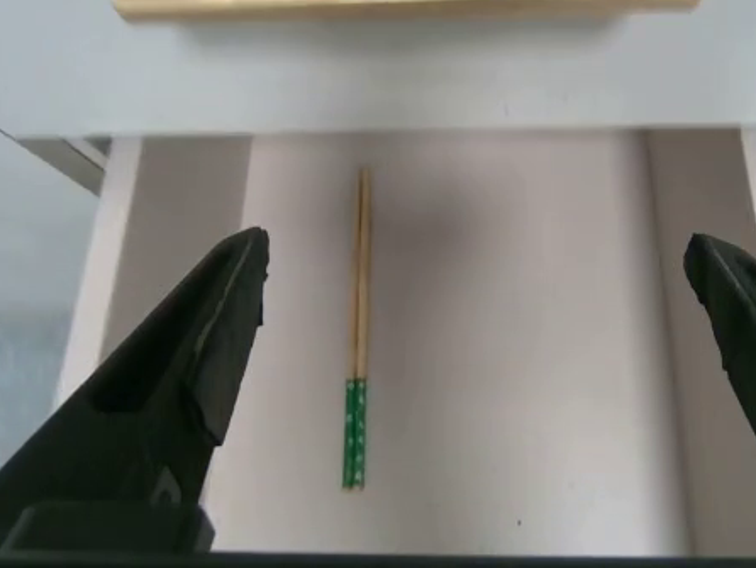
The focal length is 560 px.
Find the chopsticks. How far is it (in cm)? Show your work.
Position in the image: (356, 328)
Edge pixels: (353, 489), (362, 170)
Apparent size = sqrt((362 - 353)^2 + (489 - 170)^2) = 319 px
Real size ≈ 23.7 cm
Depth = focal length * real size / apparent size = 560 * 23.7 / 319 = 41.6 cm
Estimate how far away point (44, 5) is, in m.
0.189
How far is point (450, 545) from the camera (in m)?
0.359
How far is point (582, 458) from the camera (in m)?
0.371
